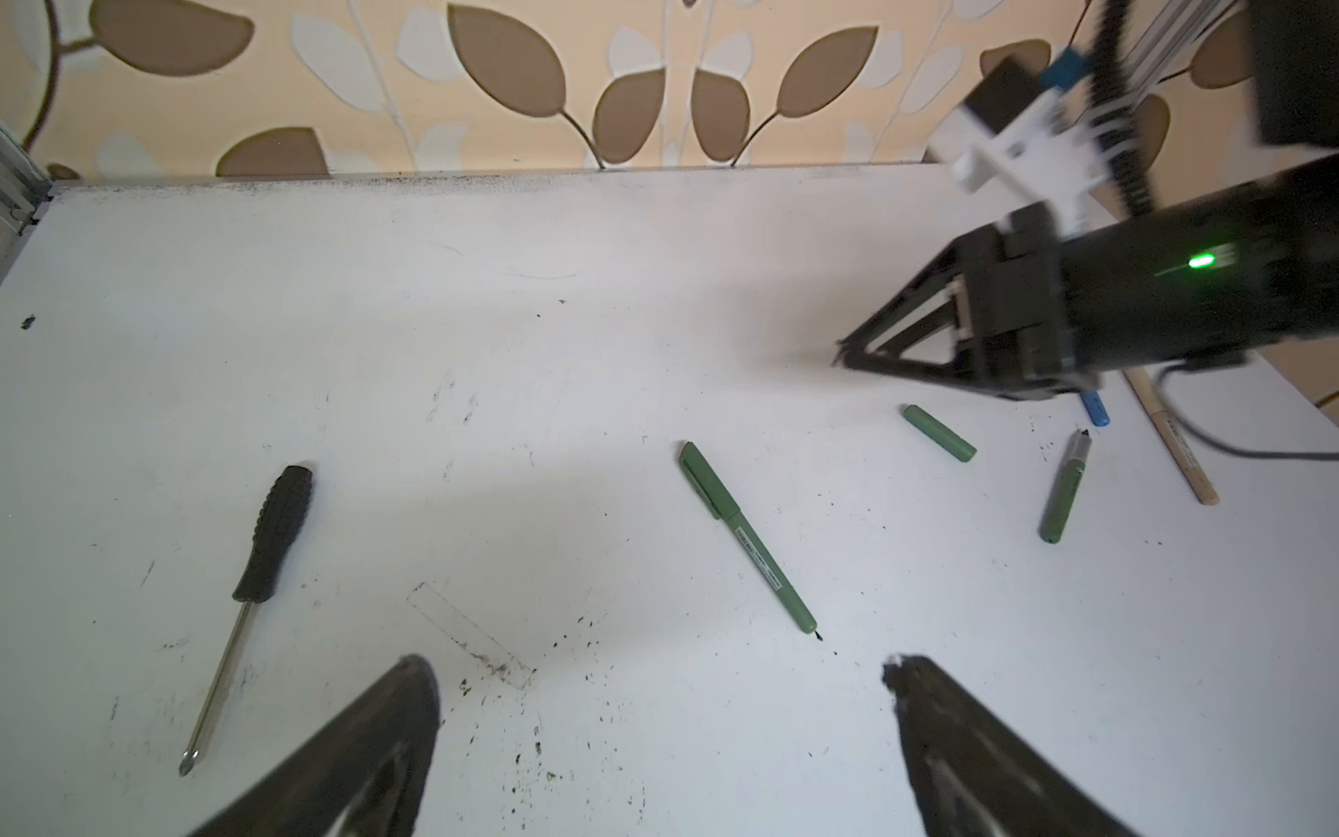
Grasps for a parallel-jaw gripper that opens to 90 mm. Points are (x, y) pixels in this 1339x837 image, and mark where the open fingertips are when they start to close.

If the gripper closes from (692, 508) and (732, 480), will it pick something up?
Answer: Yes

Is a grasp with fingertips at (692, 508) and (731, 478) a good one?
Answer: Yes

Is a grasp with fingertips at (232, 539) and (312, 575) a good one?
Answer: Yes

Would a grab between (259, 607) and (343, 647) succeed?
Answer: No

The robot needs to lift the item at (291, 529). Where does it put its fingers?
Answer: [[244, 534], [317, 536]]

